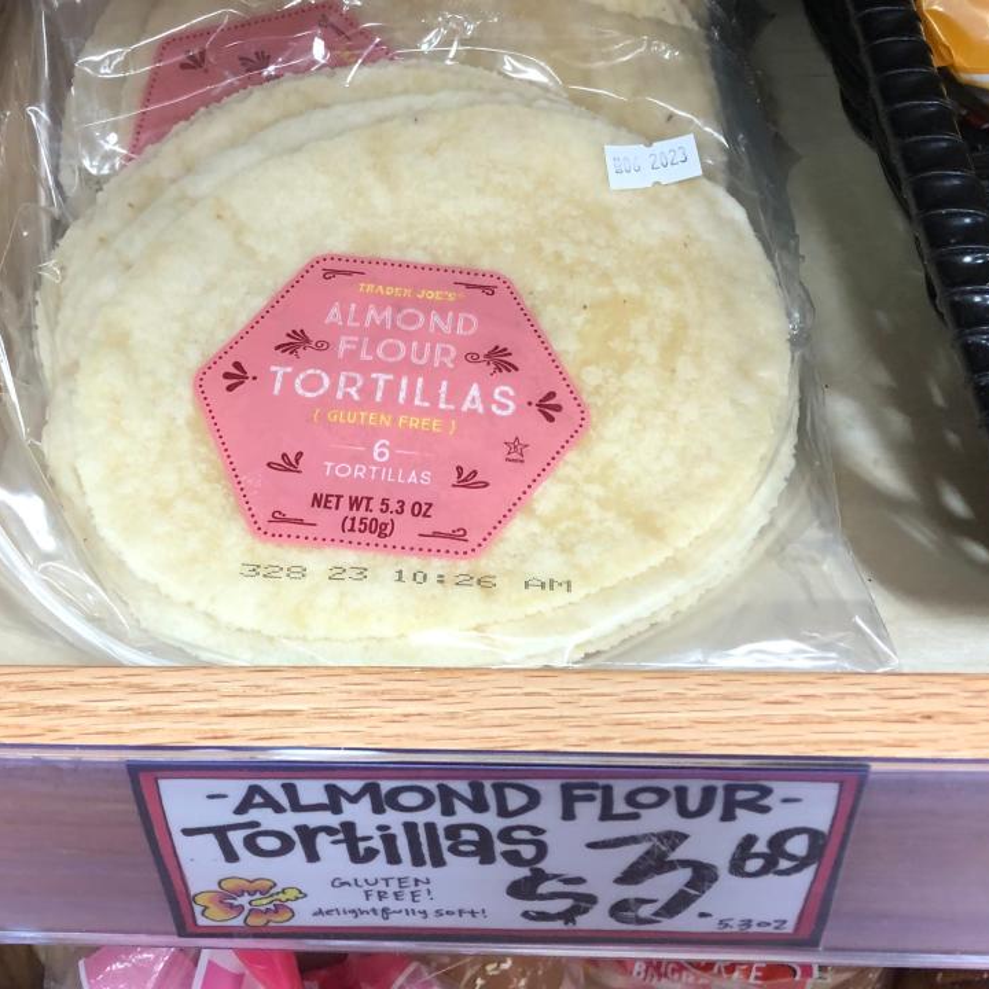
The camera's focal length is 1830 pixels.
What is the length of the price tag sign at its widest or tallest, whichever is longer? 11 cm
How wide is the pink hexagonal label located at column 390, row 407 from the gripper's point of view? 7 cm
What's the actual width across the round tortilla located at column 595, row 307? 15 cm
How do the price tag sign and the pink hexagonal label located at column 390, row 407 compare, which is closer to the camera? the price tag sign
